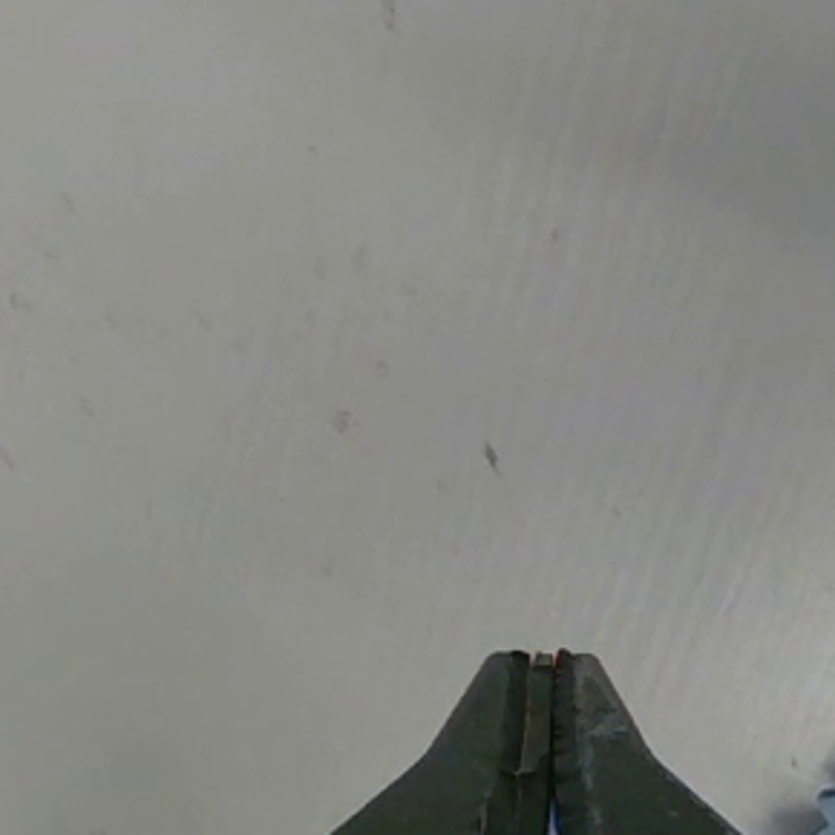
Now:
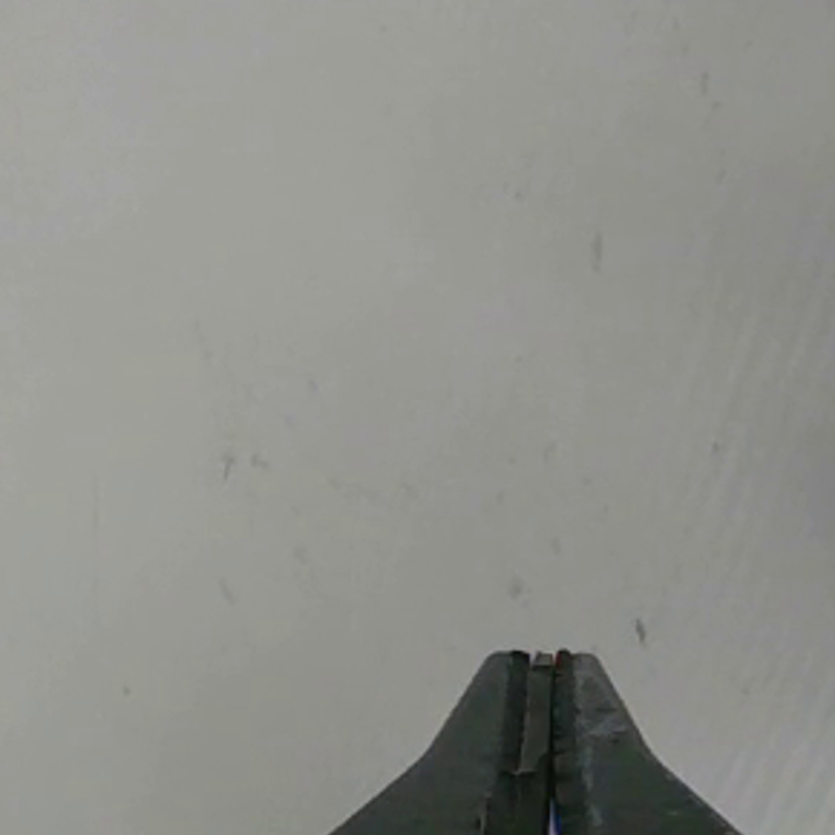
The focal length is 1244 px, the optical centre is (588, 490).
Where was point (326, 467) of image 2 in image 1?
[99, 302]
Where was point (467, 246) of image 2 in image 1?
[229, 11]
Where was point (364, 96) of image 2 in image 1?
out of view
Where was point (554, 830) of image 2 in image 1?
on the gripper
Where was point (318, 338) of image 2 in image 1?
[63, 144]
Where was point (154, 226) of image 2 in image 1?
out of view
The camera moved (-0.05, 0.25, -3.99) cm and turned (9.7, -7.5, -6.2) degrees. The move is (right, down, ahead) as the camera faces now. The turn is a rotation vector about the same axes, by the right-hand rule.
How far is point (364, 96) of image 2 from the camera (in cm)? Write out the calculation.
In image 1: out of view, so can't triangulate
Depth ≈ 32.8 cm
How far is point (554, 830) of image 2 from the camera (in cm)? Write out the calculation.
In image 1: it moves with the camera, so can't triangulate
Depth ≈ 9.2 cm
